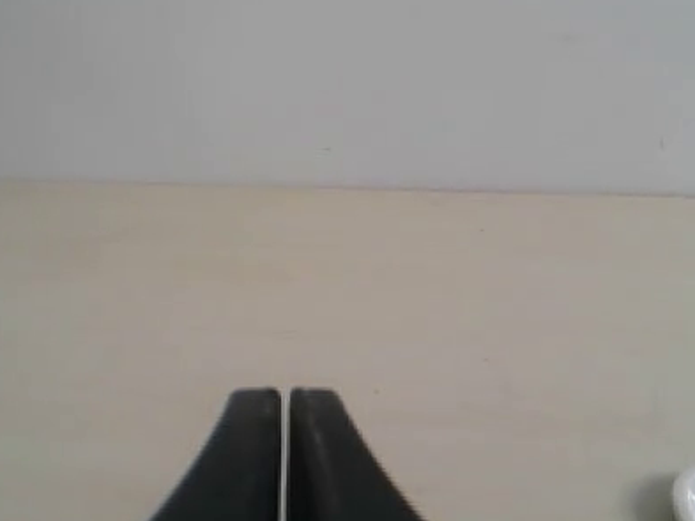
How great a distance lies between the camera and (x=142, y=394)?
0.461 meters

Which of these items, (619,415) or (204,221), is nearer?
(619,415)

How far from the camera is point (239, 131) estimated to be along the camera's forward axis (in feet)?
2.207

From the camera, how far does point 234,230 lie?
63.3 centimetres

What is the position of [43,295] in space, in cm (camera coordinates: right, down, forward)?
(-19.4, 2.3, 54.6)

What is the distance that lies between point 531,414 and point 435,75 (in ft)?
0.938

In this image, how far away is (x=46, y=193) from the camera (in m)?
0.685

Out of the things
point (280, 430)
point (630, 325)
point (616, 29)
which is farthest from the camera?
point (616, 29)

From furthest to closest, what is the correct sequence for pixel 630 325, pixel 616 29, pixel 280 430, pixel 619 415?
pixel 616 29, pixel 630 325, pixel 619 415, pixel 280 430

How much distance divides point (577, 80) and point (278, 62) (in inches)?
8.59

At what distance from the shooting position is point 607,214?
26.13 inches

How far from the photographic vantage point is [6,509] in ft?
1.267

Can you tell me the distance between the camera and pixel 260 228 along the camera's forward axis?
24.95 inches

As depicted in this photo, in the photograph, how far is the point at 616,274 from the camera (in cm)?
58.7

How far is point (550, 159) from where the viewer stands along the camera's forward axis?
2.232 feet

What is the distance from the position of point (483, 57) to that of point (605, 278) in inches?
7.10

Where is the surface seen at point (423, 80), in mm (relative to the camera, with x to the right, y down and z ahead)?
(56, -134, 646)

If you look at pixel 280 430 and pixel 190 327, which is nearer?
pixel 280 430

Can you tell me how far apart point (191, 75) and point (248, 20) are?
0.062 m

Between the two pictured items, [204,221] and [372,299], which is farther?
[204,221]

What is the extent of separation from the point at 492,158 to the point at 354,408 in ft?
0.962

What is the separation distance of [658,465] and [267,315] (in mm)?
228

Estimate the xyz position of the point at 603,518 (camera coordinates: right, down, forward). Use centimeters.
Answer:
(11.1, 11.2, 39.7)
